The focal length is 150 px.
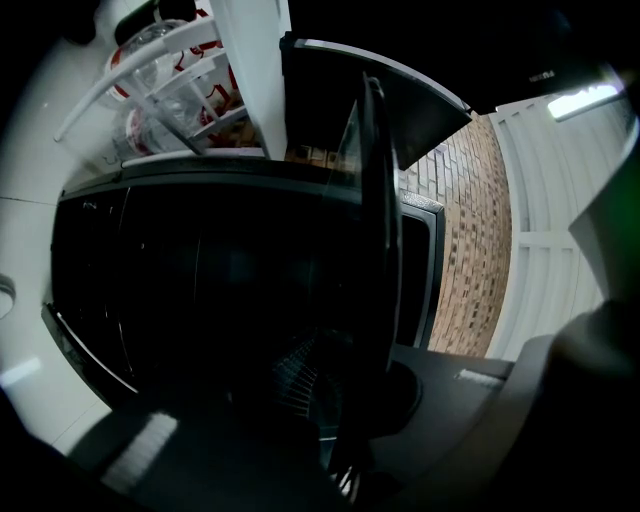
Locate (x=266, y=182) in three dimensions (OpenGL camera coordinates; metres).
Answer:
(-0.057, 0.077, -0.144)

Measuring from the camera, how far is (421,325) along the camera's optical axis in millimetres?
167

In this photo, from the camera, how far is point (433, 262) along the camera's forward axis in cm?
17.1

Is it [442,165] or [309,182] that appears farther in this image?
[442,165]

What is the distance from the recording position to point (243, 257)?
34.6 centimetres

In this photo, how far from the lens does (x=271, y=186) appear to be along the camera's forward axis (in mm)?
145

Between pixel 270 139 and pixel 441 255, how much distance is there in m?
0.426

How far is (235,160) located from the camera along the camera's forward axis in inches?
5.45

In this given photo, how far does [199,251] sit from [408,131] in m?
0.680

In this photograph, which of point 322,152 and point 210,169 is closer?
point 210,169

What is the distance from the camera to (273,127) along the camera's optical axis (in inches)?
11.88

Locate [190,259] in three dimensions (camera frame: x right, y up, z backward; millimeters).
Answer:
(-336, -9, -319)

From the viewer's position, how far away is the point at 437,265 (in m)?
0.172

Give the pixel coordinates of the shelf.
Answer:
(296, 378)

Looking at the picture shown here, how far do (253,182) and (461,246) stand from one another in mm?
954

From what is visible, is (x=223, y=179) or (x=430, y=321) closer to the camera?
(x=223, y=179)

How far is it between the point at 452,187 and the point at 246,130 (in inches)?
40.27

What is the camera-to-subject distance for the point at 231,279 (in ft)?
1.125
